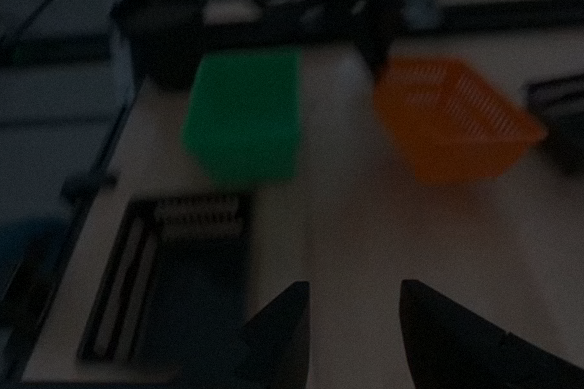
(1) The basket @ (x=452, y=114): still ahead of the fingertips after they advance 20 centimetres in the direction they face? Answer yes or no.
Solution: yes
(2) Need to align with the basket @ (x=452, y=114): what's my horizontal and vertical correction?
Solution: right 14.2 centimetres, then up 1.1 centimetres
